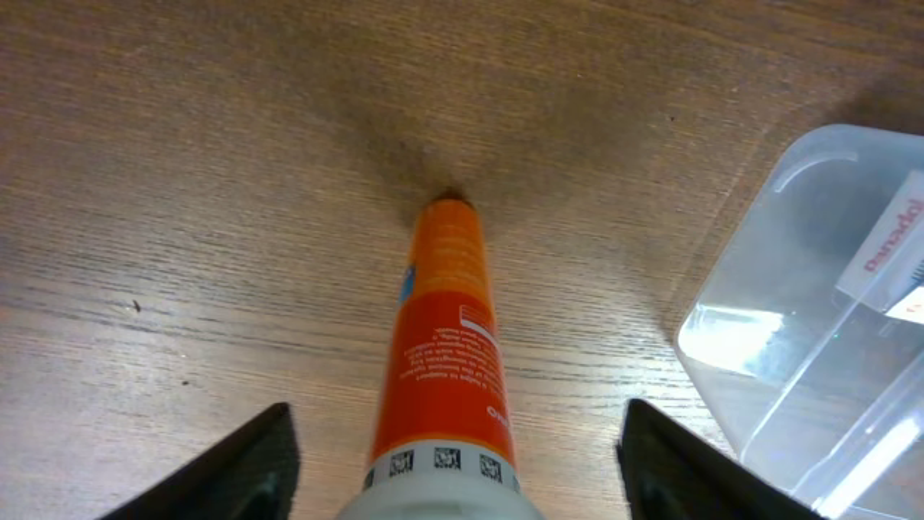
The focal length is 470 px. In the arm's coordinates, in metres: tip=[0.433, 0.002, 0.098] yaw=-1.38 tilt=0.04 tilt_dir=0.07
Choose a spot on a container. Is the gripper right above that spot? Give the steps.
Container: at (800, 337)
Going straight down, the gripper lands at: (460, 237)
Offset right in the image ≈ 0.160 m
Offset up in the image ≈ -0.049 m
Image right, in the arm's axes = (cos(yaw), sin(yaw)) = (cos(-1.38), sin(-1.38)) = (0.190, -0.982)
Image up, in the arm's axes = (-sin(yaw), cos(yaw)) = (0.982, 0.190)
Move = offset right * image right + offset up * image up = 0.160 * (0.190, -0.982) + (-0.049) * (0.982, 0.190) = (-0.018, -0.166) m
Goal = tip + move = (0.433, 0.002) + (-0.018, -0.166) = (0.415, -0.164) m
Length of the move = sqrt((-0.018)^2 + (-0.166)^2) = 0.167 m
Lined up (within 0.02 m)? 0.167 >= 0.02, so no
